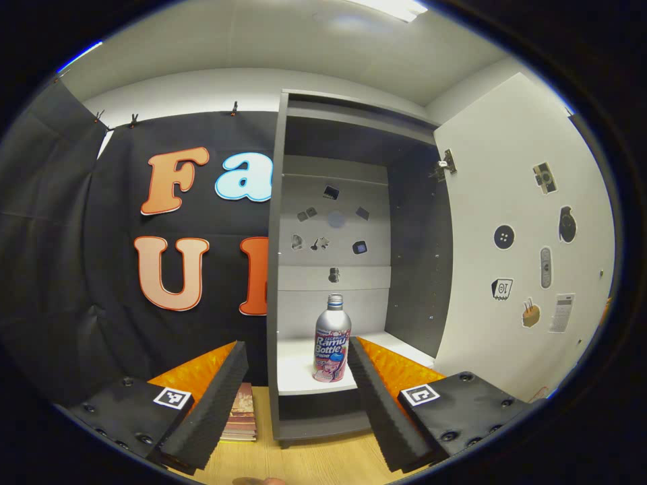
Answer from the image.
Operator: Is point x=363, y=274 at a shallower depth than point x=226, y=397?
A: No
B: Yes
Robot: A: No
Operator: Is point x=242, y=151 at a shallower depth than point x=159, y=385?
A: Yes
B: No
Robot: B: No
Operator: Is point x=226, y=116 at a shallower depth than point x=410, y=323?
A: No
B: Yes
Robot: A: No
Operator: Less than 30 cm between the lens and point x=134, y=314?
A: Yes
B: No
Robot: B: No
